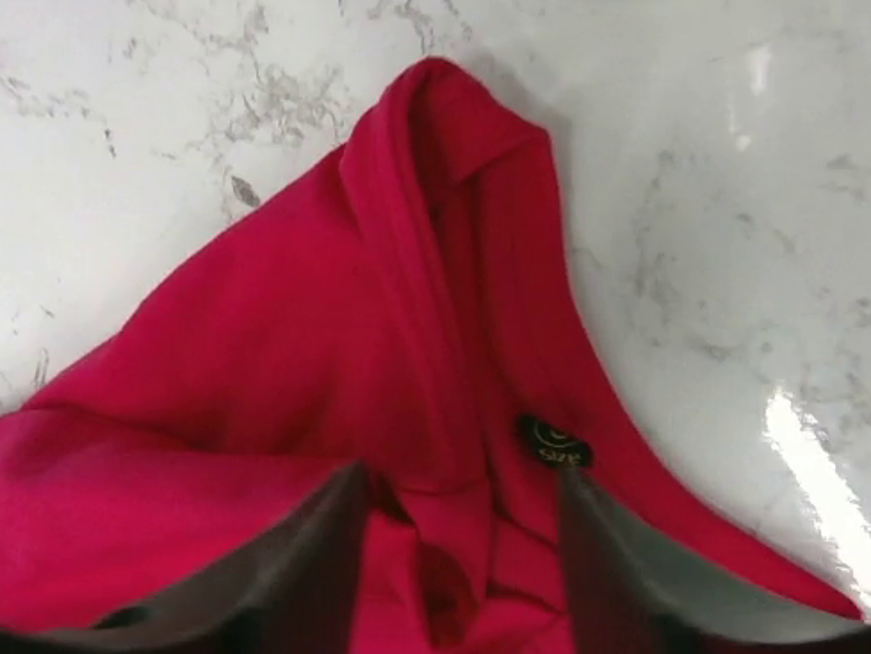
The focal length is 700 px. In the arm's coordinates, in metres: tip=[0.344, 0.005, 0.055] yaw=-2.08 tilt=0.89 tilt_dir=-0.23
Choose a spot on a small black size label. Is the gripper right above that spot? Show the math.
Small black size label: at (554, 441)
Spot straight below the gripper: (496, 466)
Error right in the image ≈ 0.014 m
Error up in the image ≈ 0.007 m
Image right, in the arm's axes = (cos(yaw), sin(yaw)) = (cos(-2.08), sin(-2.08)) = (-0.487, -0.873)
Image up, in the arm's axes = (-sin(yaw), cos(yaw)) = (0.873, -0.487)
Move = error right × image right + error up × image up = 0.014 × (-0.487, -0.873) + 0.007 × (0.873, -0.487) = (-0.001, -0.016) m
Target = tip + move = (0.344, 0.005) + (-0.001, -0.016) = (0.343, -0.011) m
Length of the move = √((-0.001)² + (-0.016)²) = 0.016 m
Lined up (within 0.02 m)? 0.016 < 0.02, so yes
